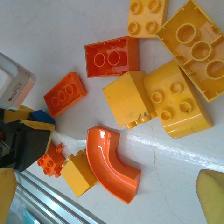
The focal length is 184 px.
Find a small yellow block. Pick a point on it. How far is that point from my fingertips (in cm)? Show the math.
Where the fingertips would meet: at (106, 177), depth ≈ 9.4 cm
Small yellow block: at (77, 175), depth ≈ 20.8 cm
Forward = object depth - fingertip depth = 20.8 - 9.4 = 11.4 cm
Right of the fingertips ≈ -3.1 cm
Down from the fingertips ≈ 3.8 cm
Total distance = sqrt(forward^2 + right^2 + down^2) = sqrt(11.4^2 + (-3.1)^2 + 3.8^2) = 12.4 cm
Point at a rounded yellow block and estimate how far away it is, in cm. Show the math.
Location: (177, 105)
Opposite edges: (157, 68), (193, 133)
Size in the image = sqrt((193 - 157)^2 + (133 - 68)^2) = 74 px
Real size ≈ 5.9 cm
Depth = focal length * real size / size in the image = 184 * 5.9 / 74 = 14.7 cm
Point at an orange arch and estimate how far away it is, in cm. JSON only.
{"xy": [109, 161], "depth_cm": 19.3}
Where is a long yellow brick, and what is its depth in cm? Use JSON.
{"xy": [204, 56], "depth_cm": 12.5}
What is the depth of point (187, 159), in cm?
16.2
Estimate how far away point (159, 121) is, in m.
0.170
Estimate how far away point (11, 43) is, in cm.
29.2
